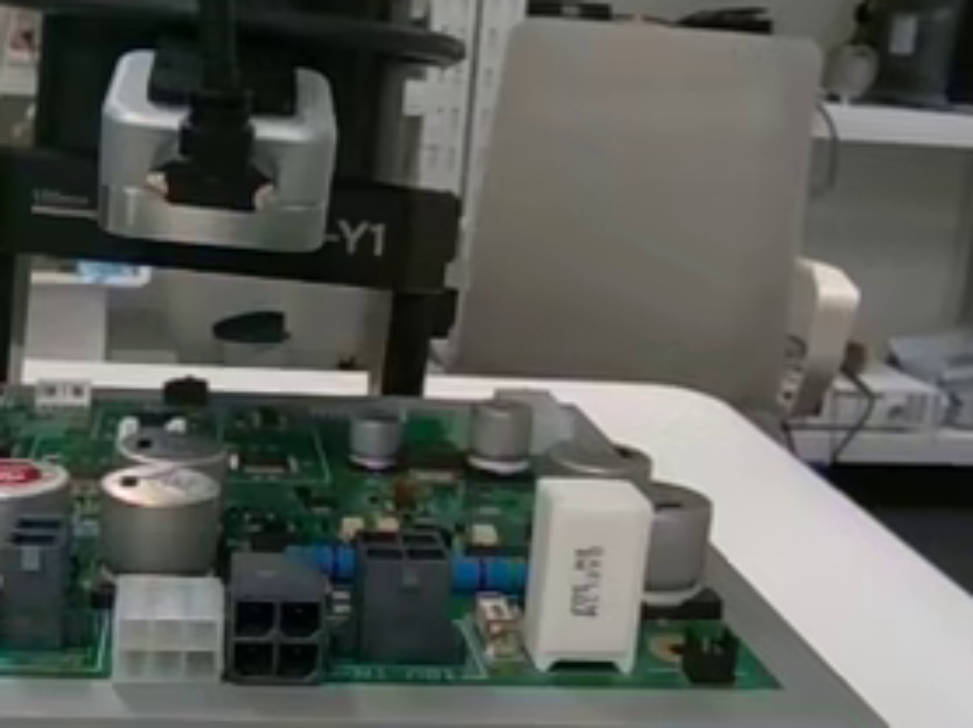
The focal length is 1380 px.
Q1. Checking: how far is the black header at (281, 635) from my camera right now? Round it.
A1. Approximately 18 cm.

